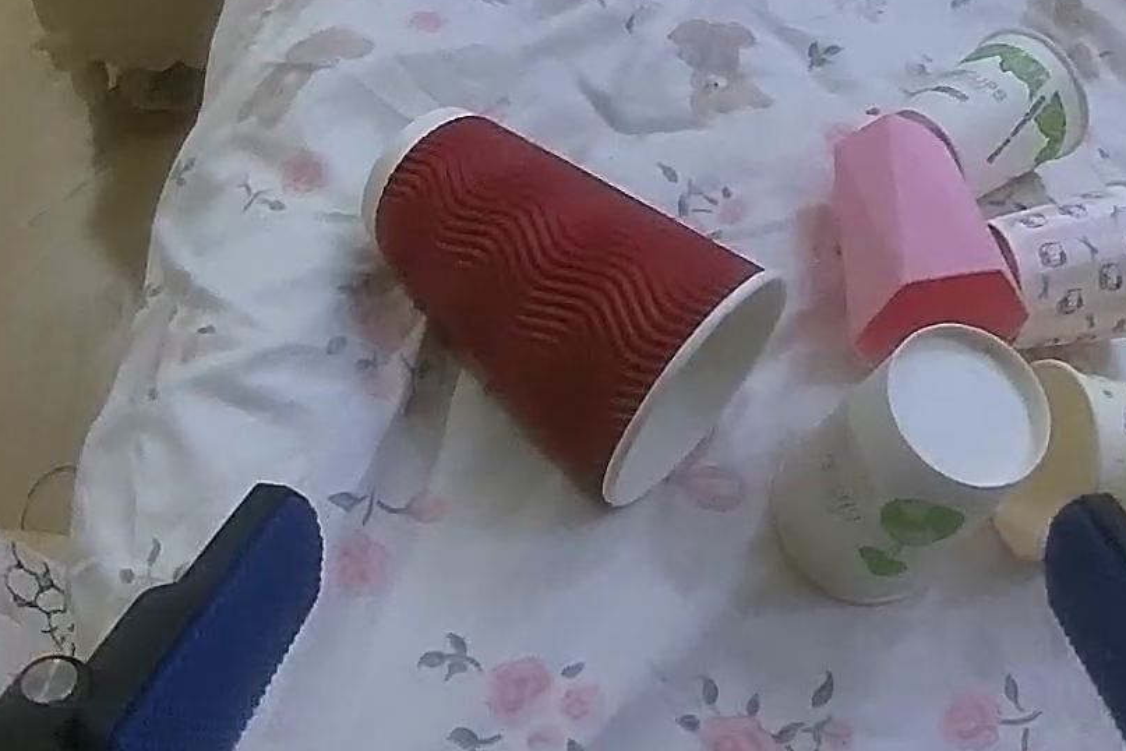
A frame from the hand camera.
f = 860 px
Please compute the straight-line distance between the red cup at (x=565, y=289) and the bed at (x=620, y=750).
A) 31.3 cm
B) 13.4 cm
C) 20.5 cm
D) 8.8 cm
B
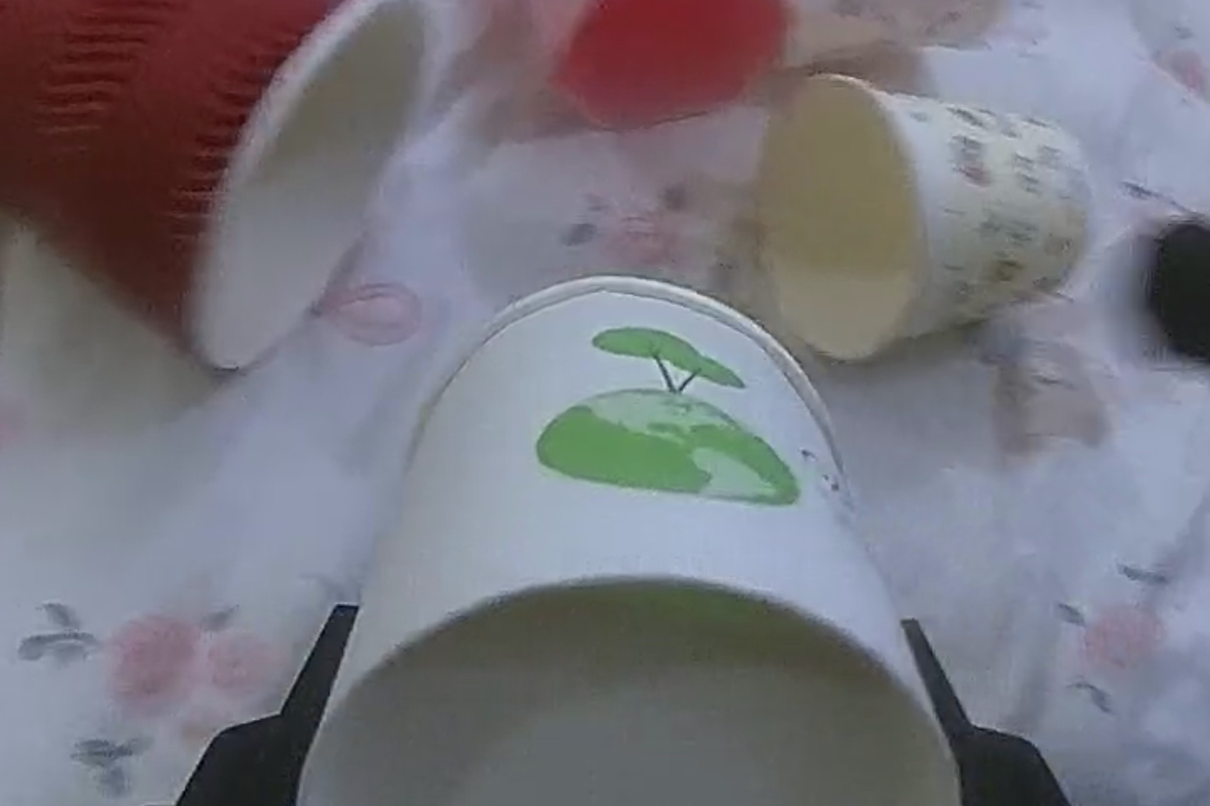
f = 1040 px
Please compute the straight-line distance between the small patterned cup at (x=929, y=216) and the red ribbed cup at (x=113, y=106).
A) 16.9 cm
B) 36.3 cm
A
